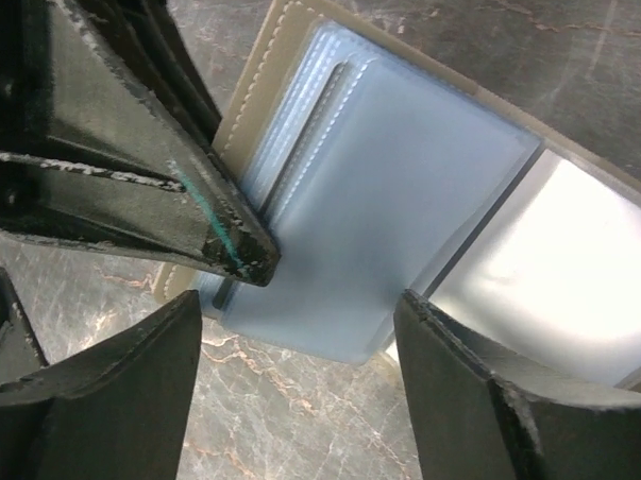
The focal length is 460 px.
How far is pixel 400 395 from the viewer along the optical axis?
7.22 inches

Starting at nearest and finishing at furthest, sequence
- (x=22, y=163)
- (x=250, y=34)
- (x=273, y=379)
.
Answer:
(x=22, y=163) → (x=273, y=379) → (x=250, y=34)

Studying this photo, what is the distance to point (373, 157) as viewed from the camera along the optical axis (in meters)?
0.122

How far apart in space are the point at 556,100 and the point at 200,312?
0.483 feet

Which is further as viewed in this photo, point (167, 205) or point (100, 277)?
point (100, 277)

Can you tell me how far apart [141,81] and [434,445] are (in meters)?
0.109

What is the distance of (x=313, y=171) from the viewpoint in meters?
0.122

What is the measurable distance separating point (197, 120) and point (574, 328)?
4.76 inches

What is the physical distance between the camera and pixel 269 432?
0.212m

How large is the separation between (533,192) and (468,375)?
69 mm

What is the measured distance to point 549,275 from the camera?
13.4 centimetres

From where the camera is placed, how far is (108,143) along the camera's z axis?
0.120 metres

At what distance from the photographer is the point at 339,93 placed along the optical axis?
0.112m

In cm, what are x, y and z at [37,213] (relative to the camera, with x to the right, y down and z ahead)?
(-8.0, -0.7, 12.7)

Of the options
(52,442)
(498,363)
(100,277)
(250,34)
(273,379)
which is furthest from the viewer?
(100,277)

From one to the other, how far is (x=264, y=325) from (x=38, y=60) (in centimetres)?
9.6

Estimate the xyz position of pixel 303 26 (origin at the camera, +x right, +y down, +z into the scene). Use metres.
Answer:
(-0.004, -0.051, 0.109)

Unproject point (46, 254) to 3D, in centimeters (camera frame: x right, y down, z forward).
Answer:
(-20.8, 1.1, 33.9)

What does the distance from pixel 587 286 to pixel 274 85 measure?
10.2 centimetres

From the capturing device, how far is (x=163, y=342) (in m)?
0.105

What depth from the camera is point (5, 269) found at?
369 mm

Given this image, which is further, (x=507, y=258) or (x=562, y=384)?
(x=507, y=258)

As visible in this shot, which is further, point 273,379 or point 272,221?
point 273,379
